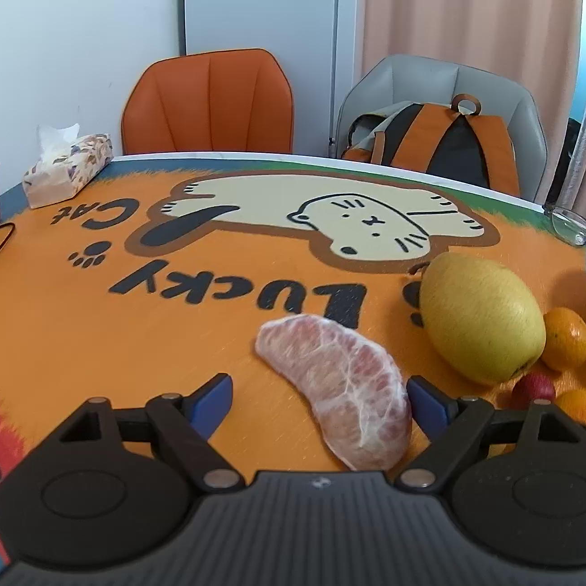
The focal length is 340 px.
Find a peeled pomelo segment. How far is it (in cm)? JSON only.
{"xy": [346, 388], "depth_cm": 13.9}
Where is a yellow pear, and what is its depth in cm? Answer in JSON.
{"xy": [481, 316], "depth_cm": 13.9}
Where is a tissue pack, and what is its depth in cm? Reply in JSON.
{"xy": [69, 167], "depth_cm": 30.6}
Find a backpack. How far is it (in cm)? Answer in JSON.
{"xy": [445, 140], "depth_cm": 56.3}
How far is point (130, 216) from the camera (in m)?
0.29
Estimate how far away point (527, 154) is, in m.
0.55
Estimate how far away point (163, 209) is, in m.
0.30
